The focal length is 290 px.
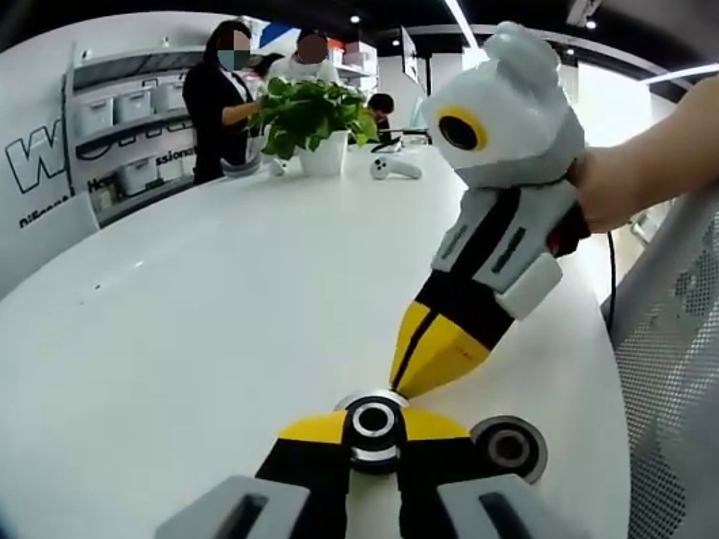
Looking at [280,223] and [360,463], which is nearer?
[360,463]

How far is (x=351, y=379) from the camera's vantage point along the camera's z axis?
16.5 centimetres

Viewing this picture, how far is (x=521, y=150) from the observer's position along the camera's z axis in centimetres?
10.6

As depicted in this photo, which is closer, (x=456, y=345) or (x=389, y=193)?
(x=456, y=345)

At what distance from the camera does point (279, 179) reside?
0.801 m

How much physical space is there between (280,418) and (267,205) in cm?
47.2

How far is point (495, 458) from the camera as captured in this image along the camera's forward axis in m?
0.092

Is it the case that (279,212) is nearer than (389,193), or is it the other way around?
(279,212)

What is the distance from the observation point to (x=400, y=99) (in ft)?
15.591

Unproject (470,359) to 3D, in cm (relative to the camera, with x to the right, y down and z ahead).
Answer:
(5.1, 4.1, 12.0)

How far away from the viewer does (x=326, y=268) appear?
0.955 ft

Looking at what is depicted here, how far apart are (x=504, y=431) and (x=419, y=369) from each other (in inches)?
2.00

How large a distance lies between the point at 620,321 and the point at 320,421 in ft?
0.852

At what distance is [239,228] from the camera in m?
0.429

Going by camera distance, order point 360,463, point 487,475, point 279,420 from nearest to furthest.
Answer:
point 487,475, point 360,463, point 279,420

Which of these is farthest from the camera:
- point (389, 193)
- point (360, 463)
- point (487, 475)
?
point (389, 193)

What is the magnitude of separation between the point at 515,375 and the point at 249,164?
1.065 metres

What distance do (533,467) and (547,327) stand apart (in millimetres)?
131

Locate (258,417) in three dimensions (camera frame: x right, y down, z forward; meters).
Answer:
(-0.059, 0.083, 0.141)

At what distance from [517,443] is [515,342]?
9.4 cm

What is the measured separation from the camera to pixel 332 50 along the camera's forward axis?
9.490 ft

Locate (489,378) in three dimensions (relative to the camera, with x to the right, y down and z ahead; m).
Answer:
(0.079, 0.066, 0.154)

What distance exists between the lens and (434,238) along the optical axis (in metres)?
0.344
